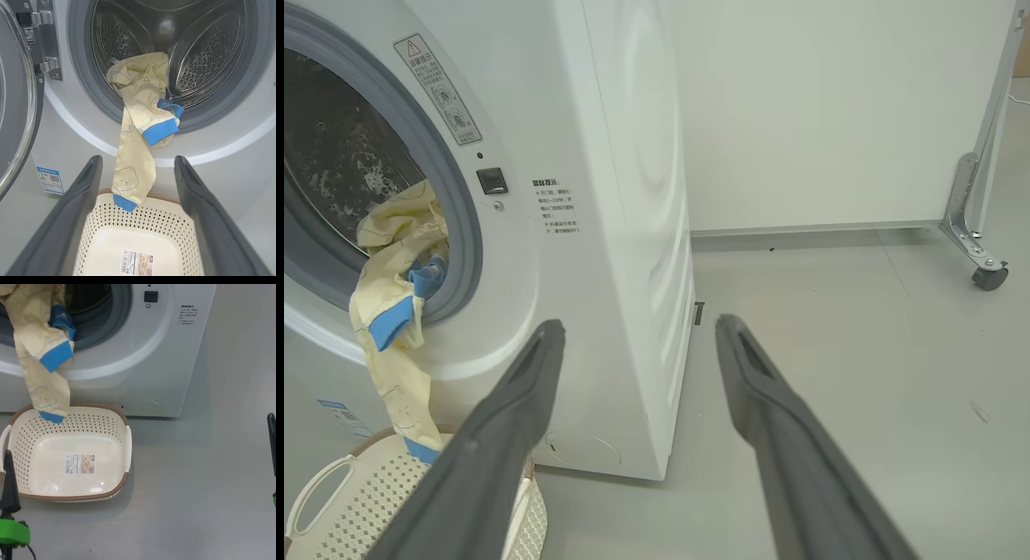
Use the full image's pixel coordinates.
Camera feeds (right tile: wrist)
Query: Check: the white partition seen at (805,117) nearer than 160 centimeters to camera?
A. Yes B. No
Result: A.
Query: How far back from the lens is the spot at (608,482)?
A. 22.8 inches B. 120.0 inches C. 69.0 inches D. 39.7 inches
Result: A.
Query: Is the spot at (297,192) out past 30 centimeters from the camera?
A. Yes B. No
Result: A.
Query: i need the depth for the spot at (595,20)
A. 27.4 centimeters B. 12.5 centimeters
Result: A.
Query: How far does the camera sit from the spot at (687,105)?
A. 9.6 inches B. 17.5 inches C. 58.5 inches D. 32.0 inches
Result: D.
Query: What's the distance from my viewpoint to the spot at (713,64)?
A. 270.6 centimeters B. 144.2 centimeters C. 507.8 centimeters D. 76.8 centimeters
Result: D.
